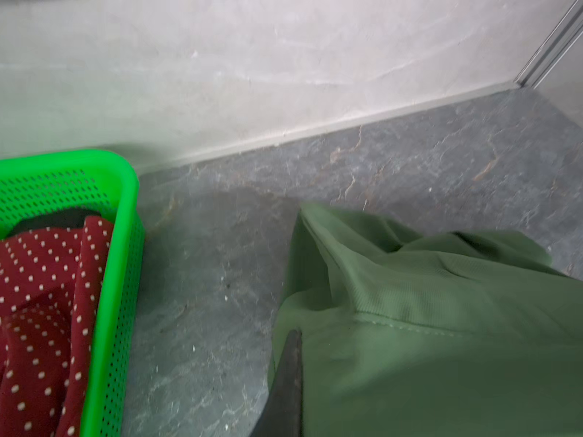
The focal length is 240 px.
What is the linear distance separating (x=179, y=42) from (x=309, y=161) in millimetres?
229

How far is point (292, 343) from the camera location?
89 mm

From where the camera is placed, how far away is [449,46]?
0.406m

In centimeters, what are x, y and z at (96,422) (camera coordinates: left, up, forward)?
(13.6, -13.4, 18.5)

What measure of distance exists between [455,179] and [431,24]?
235 millimetres

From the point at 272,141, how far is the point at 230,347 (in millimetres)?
303

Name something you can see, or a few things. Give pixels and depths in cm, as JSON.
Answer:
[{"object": "black skirt", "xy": [59, 221], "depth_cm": 31.2}]

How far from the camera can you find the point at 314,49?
0.348m

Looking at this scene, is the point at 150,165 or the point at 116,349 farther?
the point at 150,165

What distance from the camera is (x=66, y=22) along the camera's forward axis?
0.858 feet

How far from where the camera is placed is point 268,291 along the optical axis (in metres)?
0.313

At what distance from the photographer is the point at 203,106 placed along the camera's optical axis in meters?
0.373

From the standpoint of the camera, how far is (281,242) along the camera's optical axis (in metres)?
0.342

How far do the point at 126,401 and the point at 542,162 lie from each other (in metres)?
0.675

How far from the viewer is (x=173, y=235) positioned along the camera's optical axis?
35.2 cm

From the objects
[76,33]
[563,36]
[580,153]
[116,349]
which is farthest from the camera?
[563,36]

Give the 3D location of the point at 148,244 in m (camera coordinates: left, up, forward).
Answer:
(0.193, -0.032, 0.346)

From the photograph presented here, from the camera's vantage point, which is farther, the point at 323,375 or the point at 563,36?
the point at 563,36
